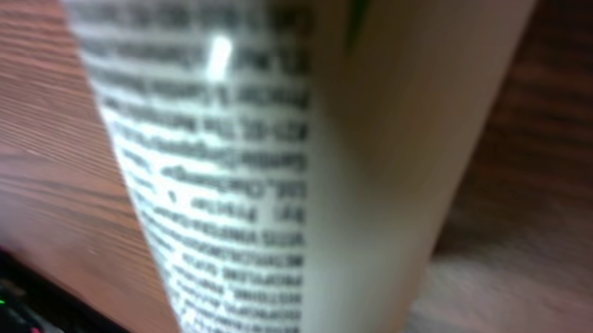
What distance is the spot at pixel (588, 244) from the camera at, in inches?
2.5

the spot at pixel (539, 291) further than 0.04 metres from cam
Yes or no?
yes

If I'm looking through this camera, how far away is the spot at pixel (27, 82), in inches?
5.2

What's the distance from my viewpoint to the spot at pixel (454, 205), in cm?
7.2

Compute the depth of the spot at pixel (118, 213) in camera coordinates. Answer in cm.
16.1

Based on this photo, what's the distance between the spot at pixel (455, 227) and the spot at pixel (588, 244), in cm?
2.4

